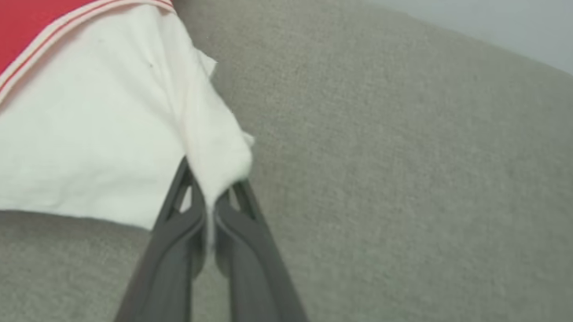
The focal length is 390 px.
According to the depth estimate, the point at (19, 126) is 126 mm from the camera.
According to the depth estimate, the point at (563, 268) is 236 mm from the camera.
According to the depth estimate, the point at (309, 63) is 262 mm from the camera.
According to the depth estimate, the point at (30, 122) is 127 mm from the camera.
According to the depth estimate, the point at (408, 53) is 304 mm from the camera.
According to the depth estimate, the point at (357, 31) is 304 mm from the camera.
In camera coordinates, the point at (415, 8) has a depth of 499 mm.
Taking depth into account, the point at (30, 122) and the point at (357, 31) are 246 mm apart.
